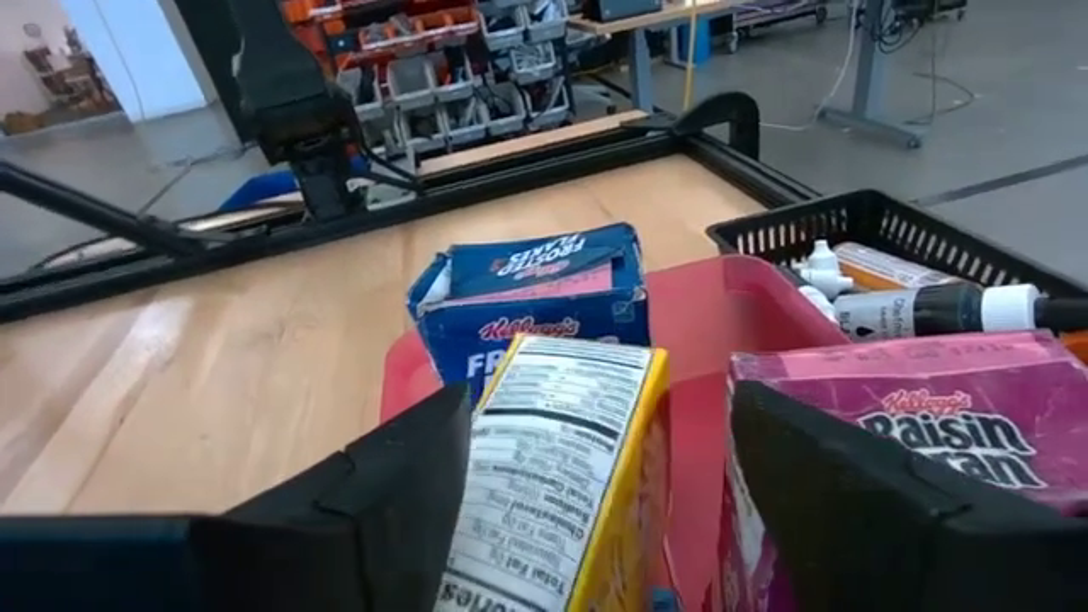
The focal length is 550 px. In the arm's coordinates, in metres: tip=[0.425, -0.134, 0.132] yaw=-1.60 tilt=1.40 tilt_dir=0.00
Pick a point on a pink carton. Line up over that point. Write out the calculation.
Pink carton: at (927, 432)
Going straight down, the gripper lands at: (609, 454)
Offset right in the picture ≈ 0.061 m
Offset up in the picture ≈ -0.007 m (measured parallel to the ground, though from here the point appears above the landing spot)
Picture right, in the arm's axes = (cos(yaw), sin(yaw)) = (cos(-1.60), sin(-1.60)) = (-0.029, -1.000)
Picture up, in the arm's axes = (-sin(yaw), cos(yaw)) = (1.000, -0.029)
Move = offset right × picture right + offset up × picture up = 0.061 × (-0.029, -1.000) + (-0.007) × (1.000, -0.029) = (-0.009, -0.061) m
Target = tip + move = (0.425, -0.134) + (-0.009, -0.061) = (0.416, -0.195) m
Length of the move = √((-0.009)² + (-0.061)²) = 0.062 m
Lined up before moving (within 0.02 m)? 0.062 ≥ 0.02, so no
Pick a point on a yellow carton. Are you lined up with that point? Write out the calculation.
Yellow carton: at (544, 476)
Going straight down, the gripper lands at: (609, 454)
Offset right in the picture ≈ -0.013 m
Offset up in the picture ≈ -0.006 m
Picture right, in the arm's axes = (cos(yaw), sin(yaw)) = (cos(-1.60), sin(-1.60)) = (-0.029, -1.000)
Picture up, in the arm's axes = (-sin(yaw), cos(yaw)) = (1.000, -0.029)
Move = offset right × picture right + offset up × picture up = -0.013 × (-0.029, -1.000) + (-0.006) × (1.000, -0.029) = (-0.006, 0.013) m
Target = tip + move = (0.425, -0.134) + (-0.006, 0.013) = (0.419, -0.121) m
Length of the move = √((-0.006)² + 0.013²) = 0.014 m
Lined up (within 0.02 m)? 0.014 < 0.02, so yes
